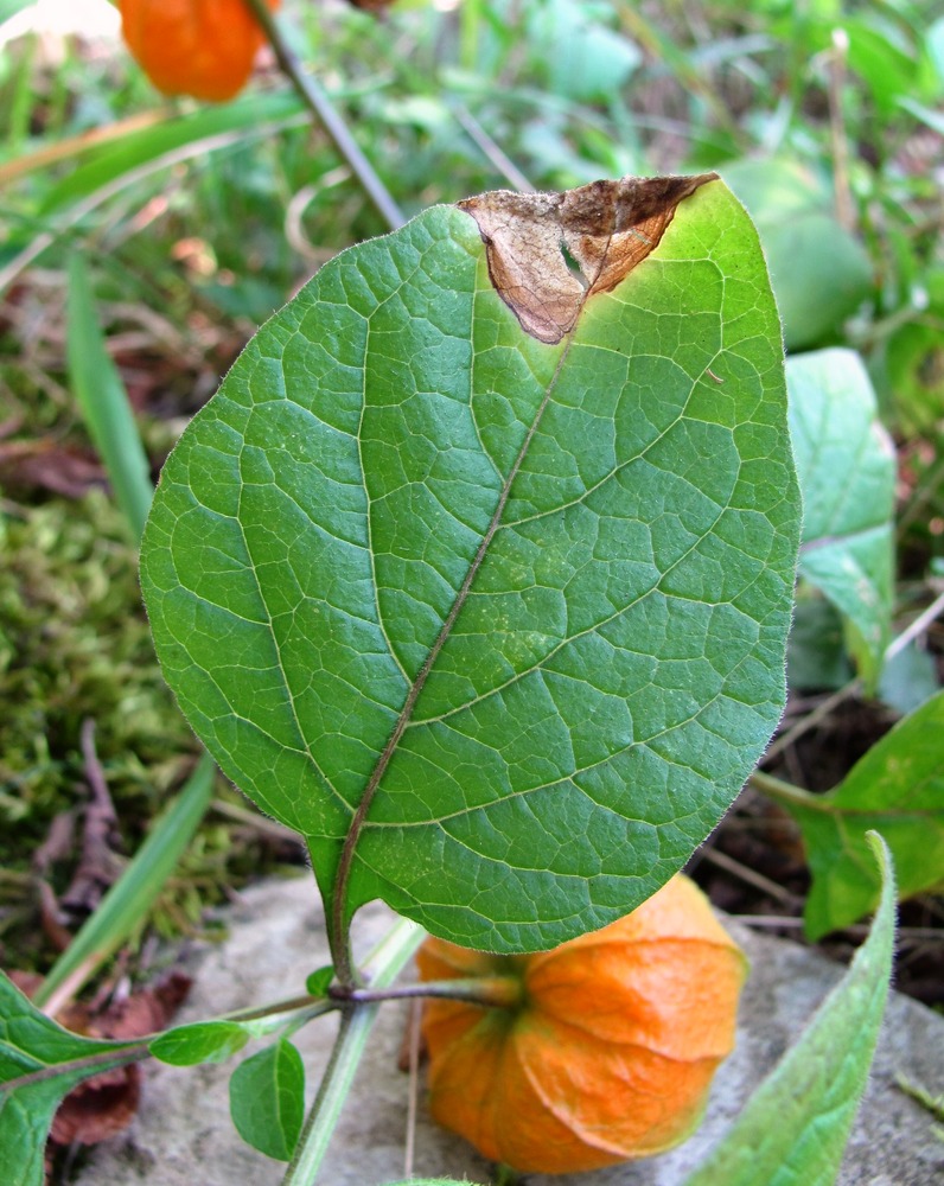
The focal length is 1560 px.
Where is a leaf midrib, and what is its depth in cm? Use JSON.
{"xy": [419, 688], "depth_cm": 17.1}
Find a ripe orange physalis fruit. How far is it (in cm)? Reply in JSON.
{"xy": [588, 1039], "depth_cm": 20.0}
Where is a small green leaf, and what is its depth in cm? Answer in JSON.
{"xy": [846, 495], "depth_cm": 25.0}
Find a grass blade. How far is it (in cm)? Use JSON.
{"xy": [104, 400], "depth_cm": 30.4}
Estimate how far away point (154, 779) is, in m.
0.273
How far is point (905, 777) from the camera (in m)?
0.218
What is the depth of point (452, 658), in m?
0.170
